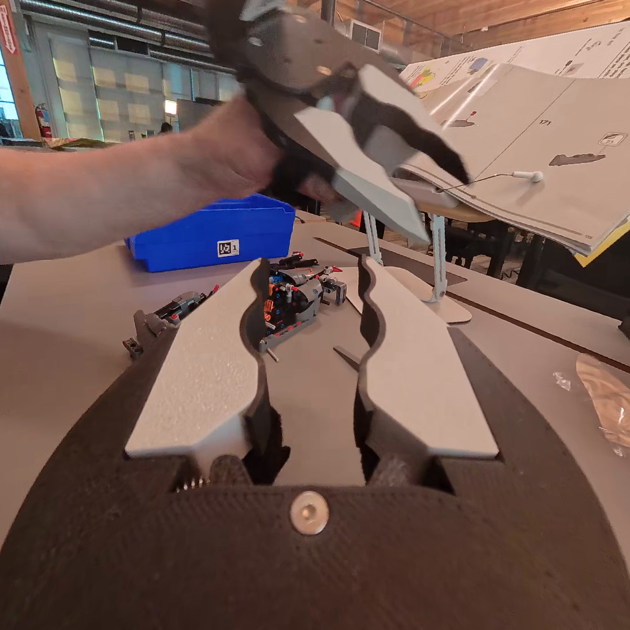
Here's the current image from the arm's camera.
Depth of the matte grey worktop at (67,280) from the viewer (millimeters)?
477 mm
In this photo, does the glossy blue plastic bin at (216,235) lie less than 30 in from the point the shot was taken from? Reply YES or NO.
YES
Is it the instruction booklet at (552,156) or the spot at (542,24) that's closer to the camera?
the instruction booklet at (552,156)
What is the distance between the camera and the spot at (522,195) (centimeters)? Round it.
31 cm
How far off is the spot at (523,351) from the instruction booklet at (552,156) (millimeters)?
223 mm
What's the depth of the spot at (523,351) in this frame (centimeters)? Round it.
40 cm
